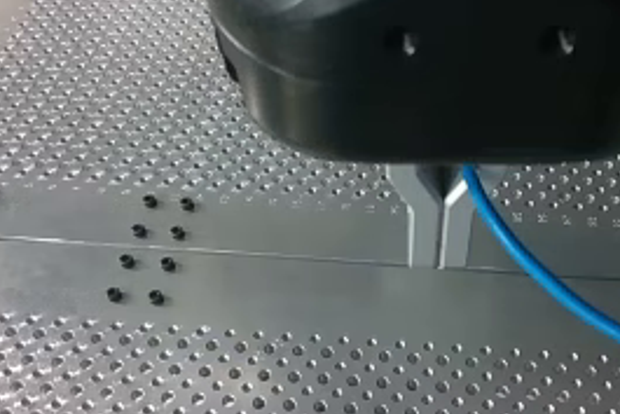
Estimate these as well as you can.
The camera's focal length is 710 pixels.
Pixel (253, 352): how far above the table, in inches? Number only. 0.0
